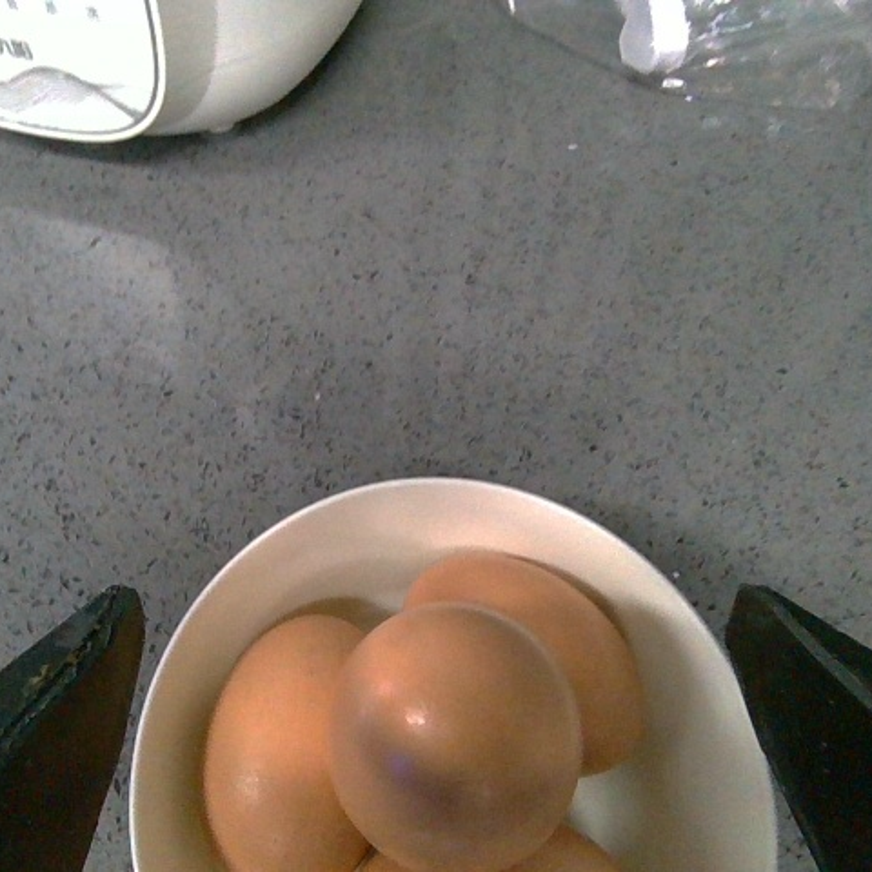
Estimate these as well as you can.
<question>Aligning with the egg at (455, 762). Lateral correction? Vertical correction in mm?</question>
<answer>6 right; 21 down</answer>
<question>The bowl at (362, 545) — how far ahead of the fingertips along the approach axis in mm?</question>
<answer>57</answer>
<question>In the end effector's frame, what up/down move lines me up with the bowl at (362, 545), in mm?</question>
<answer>34 down</answer>
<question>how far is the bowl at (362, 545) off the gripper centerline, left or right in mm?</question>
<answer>8 left</answer>
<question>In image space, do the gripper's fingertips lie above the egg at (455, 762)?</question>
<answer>yes</answer>
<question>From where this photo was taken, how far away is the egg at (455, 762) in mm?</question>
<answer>103</answer>
